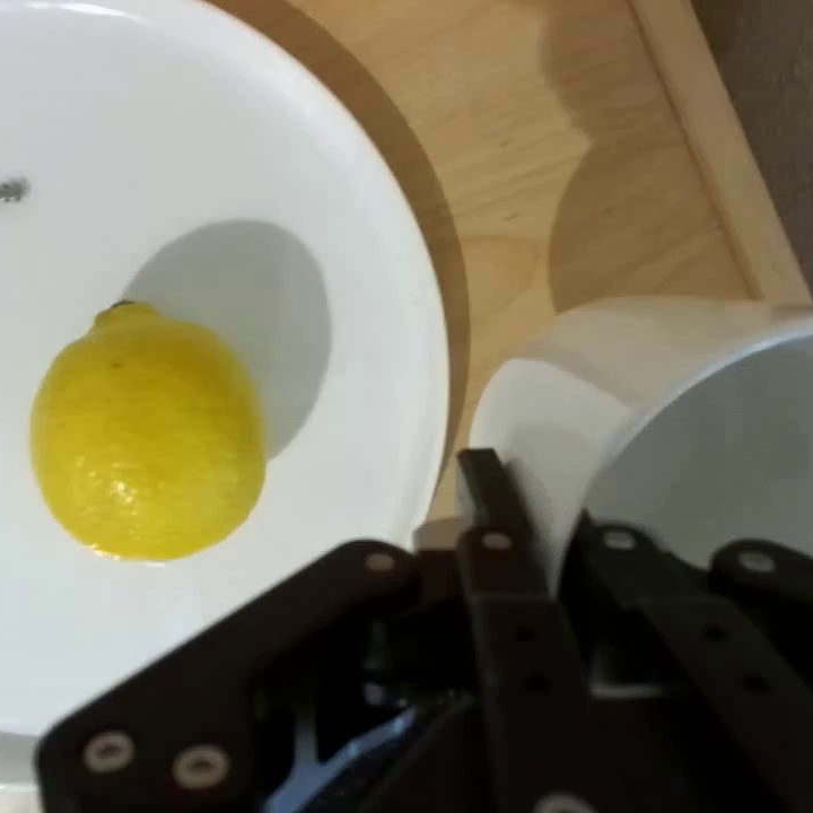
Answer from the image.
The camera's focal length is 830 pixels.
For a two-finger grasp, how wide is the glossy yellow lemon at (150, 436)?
6.7cm

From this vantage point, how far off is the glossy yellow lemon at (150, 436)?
21.8cm

